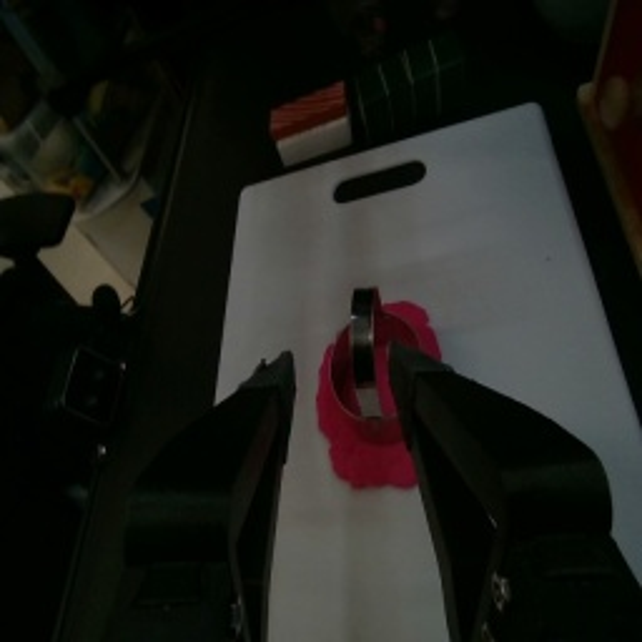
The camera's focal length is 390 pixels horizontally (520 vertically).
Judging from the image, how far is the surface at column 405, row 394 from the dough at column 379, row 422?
Just about 108 millimetres.

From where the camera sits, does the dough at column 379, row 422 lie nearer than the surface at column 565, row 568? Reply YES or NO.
NO

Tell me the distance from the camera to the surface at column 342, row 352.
About 264 millimetres.

